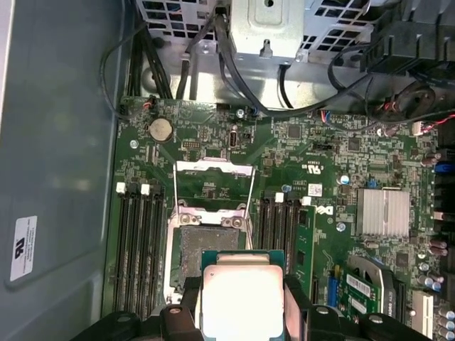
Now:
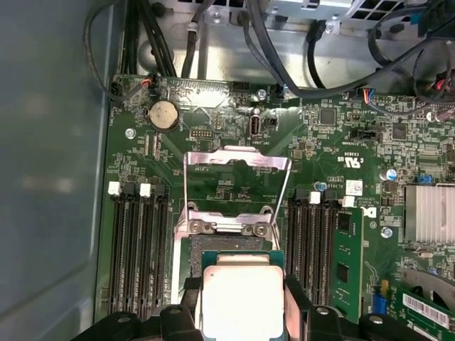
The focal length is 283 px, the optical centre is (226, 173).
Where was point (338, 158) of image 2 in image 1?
[302, 166]
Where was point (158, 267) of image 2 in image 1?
[155, 251]
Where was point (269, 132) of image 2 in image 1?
[245, 144]
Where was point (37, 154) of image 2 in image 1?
[67, 163]
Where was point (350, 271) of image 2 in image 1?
[305, 256]
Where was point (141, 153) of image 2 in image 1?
[143, 159]
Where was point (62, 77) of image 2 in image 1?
[84, 105]
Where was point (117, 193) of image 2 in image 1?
[123, 191]
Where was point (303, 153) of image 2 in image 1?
[273, 161]
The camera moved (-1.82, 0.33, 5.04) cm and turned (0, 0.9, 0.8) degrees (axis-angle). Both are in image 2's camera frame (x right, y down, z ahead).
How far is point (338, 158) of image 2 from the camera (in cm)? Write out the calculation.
Match in image 1: (302, 166)
Lens distortion: small
With the camera's turn undone = (302, 166) rotated by (0, -0.9, -0.8) degrees = (297, 165)
Disparity in x = 297 - 338 = -41 px
Pixels from centre = 297 - 226 = 71 px
Depth = (focal length * move right - pixels from centre * move ahead) / disparity = (283 * (-1.82) - 71 * 5.04) / (-41) = (-515.06 - 357.84) / (-41) = -872.9 / (-41) = 21.3 cm
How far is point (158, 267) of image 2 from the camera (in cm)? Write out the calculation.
Match in image 1: (155, 251)
Lens distortion: small
With the camera's turn undone = (155, 251) rotated by (0, -0.9, -0.8) degrees = (151, 252)
Disparity in y = 252 - 267 = -15 px
Pixels from centre = 252 - 173 = 79 px
Depth = (focal length * move down - pixels from centre * move ahead) / disparity = (283 * 0.33 - 79 * 5.04) / (-15) = (93.39 - 398.16) / (-15) = -304.77 / (-15) = 20.3 cm
